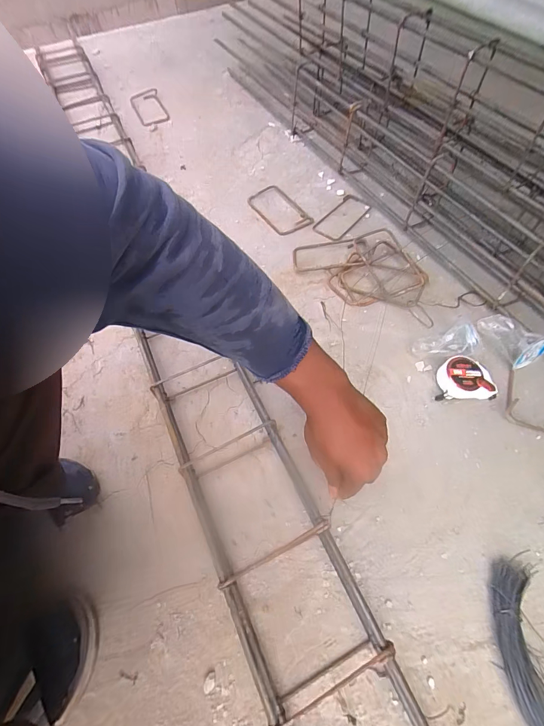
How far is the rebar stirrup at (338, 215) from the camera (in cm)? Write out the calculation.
Endpoints: (322, 237), (363, 199)
Actual span ≈ 12.3 cm
Span in pixels = √((363 - 322)² + (237 - 199)²) = 56 px
Focal length ≈ 360 px
Distance from the camera = focal length · actual span / span in pixels = 360 · 12.3 / 56 = 79.1 cm
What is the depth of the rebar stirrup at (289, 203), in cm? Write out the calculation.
Endpoints: (258, 191), (299, 230)
Actual span ≈ 12.9 cm
Span in pixels = √((299 - 258)² + (230 - 191)²) = 57 px
Distance from the camera = focal length · actual span / span in pixels = 360 · 12.9 / 57 = 81.5 cm
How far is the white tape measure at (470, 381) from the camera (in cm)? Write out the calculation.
Endpoints: (436, 384), (495, 384)
Actual span ≈ 9.4 cm
Span in pixels = 495 - 436 = 59 px
Distance from the camera = focal length · actual span / span in pixels = 360 · 9.4 / 59 = 57.4 cm
